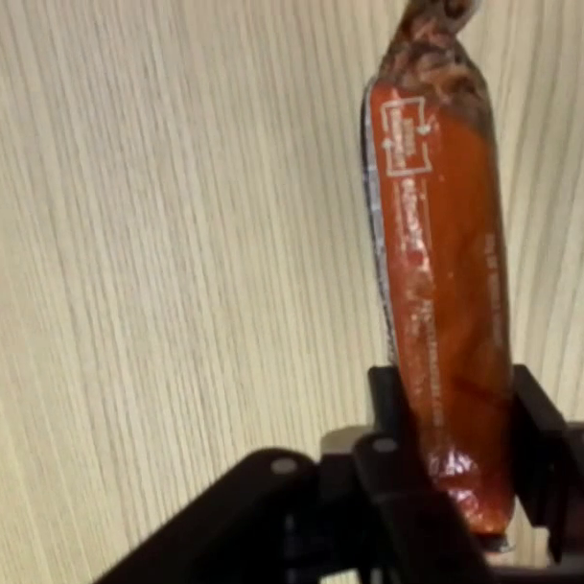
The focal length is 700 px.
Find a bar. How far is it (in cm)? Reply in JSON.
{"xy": [445, 259], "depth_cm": 13.9}
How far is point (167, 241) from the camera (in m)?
0.280
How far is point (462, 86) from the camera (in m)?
0.136
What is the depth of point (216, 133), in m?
0.263
